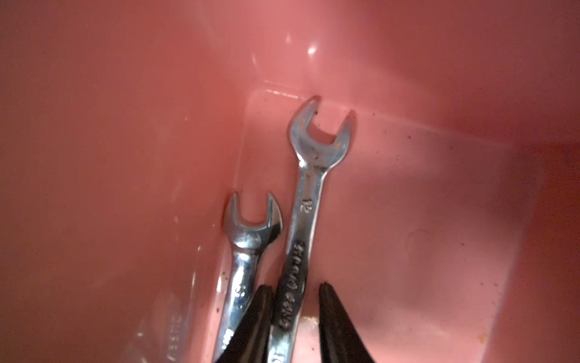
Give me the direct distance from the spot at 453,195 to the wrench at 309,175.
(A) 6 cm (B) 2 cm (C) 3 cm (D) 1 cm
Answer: (A) 6 cm
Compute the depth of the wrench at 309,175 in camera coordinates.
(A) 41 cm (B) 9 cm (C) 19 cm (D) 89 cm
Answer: (B) 9 cm
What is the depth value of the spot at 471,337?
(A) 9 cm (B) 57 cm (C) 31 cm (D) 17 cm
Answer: (A) 9 cm
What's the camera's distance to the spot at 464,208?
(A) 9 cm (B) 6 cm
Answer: (A) 9 cm
